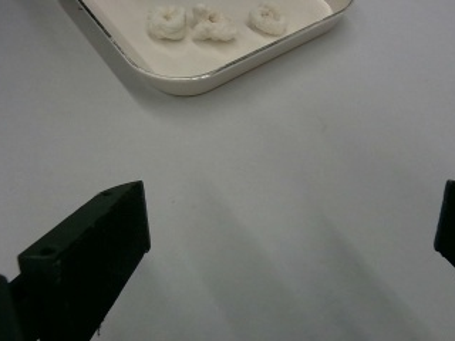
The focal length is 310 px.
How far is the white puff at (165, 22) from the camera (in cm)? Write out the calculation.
True size ≈ 2.2 cm
Edges: (147, 22), (185, 22)
Size in pixels = 185 − 147 = 38 px
Distance = focal length × true size ÷ size in pixels = 310 × 2.2 ÷ 38 = 17.9 cm
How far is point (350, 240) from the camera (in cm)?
13.2
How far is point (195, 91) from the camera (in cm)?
15.7
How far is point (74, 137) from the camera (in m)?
0.14
